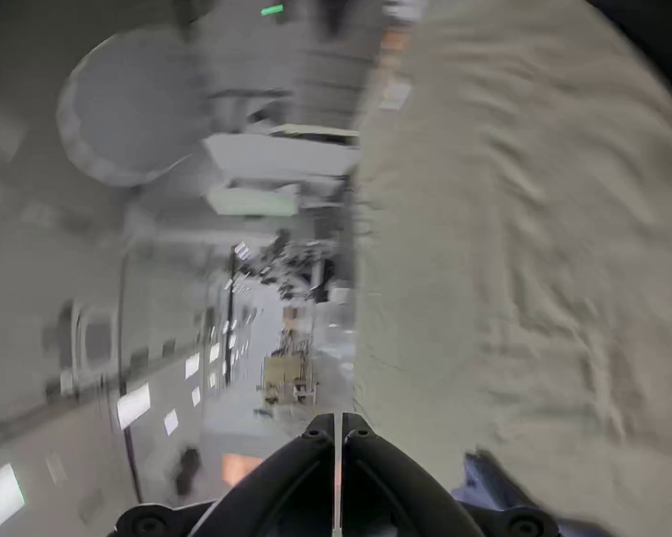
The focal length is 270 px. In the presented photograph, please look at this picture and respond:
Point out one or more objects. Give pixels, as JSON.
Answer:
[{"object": "blue shirt", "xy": [571, 535]}]

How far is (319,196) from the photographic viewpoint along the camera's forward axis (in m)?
4.725

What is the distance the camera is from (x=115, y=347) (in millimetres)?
2885

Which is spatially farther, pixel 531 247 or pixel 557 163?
pixel 531 247

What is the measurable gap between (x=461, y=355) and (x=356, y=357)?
0.689 m

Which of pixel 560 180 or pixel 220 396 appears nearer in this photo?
pixel 560 180

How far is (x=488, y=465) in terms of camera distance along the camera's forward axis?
281 millimetres

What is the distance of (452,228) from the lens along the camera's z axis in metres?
0.471

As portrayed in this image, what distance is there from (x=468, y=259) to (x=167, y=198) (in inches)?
284.68

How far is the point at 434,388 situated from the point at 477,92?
558 mm

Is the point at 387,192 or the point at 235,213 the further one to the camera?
the point at 235,213

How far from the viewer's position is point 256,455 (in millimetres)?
5906

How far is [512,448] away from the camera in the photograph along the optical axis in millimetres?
253

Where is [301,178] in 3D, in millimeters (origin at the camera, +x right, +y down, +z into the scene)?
(-531, -1395, 4016)

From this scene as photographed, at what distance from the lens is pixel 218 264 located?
23.807 feet

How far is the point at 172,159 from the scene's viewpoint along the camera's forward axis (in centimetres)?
125.0

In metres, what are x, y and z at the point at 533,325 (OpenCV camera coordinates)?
(0.245, 0.064, 0.272)

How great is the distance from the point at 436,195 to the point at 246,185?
4.320 m
